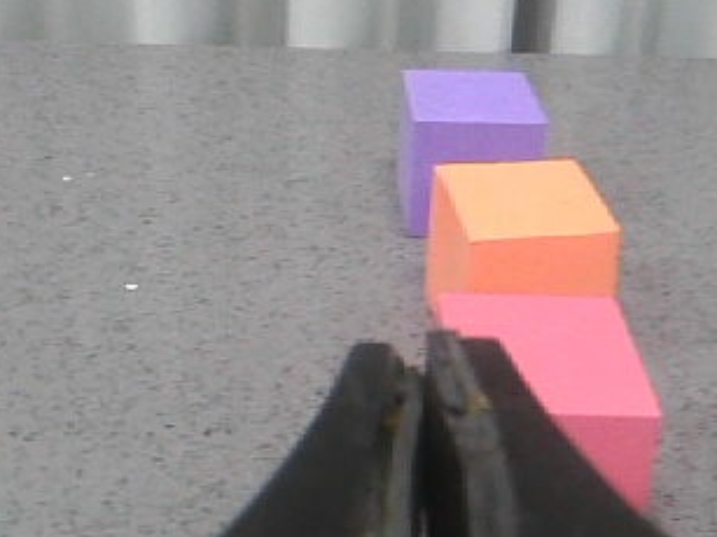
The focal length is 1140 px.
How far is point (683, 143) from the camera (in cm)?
63.1
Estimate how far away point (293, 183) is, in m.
0.560
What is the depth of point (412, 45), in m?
0.749
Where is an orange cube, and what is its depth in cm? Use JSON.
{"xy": [514, 225], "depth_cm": 41.5}
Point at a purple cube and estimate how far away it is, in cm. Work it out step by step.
Location: (461, 115)
Edges: (400, 152), (545, 152)
Size in the image = 545 - 400 = 145 px
Real size ≈ 6.5 cm
Distance = focal length × real size / size in the image = 1140 × 6.5 / 145 = 51.1 cm
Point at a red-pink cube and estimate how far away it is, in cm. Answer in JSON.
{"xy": [571, 346], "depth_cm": 35.1}
